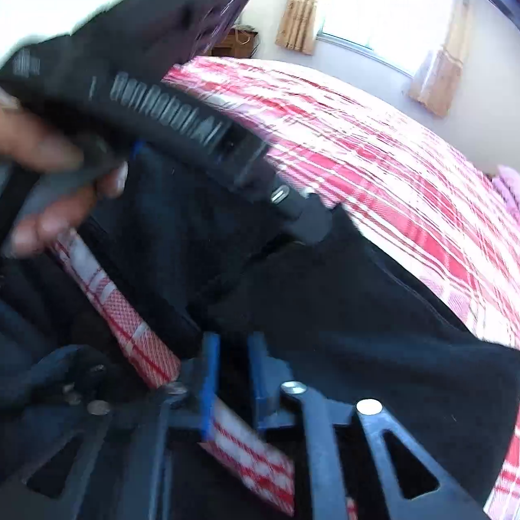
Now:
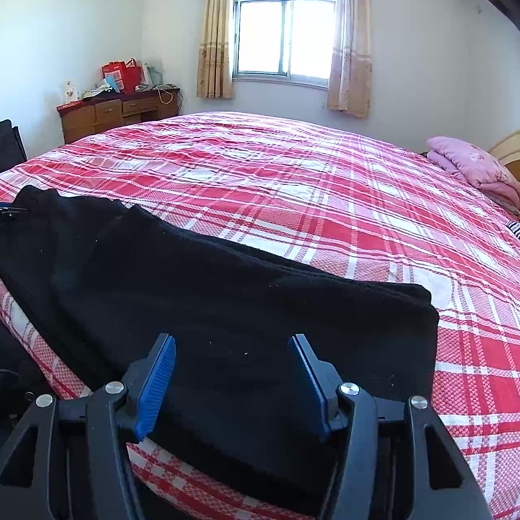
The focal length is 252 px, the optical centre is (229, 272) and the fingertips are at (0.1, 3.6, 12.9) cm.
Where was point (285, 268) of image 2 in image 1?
[416, 294]
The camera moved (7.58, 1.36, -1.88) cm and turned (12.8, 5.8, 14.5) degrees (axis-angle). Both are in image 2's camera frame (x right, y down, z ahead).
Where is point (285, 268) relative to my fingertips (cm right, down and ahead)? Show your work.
Match in image 1: (416, 294)
Lens distortion: too large to triangulate
Depth: about 17.0 cm
Right of the camera = (x - centre x) * depth / focal length = (285 - 229) * 17.0 / 252 = 3.8 cm
Down from the camera = (y - centre y) * depth / focal length = (268 - 272) * 17.0 / 252 = -0.3 cm
From the fingertips = (right, down, depth) - fingertips = (3.8, -0.3, 17.0) - (0.1, 3.6, 12.9) = (3.7, -3.9, 4.1) cm
Would the fingertips close on that exact spot? no
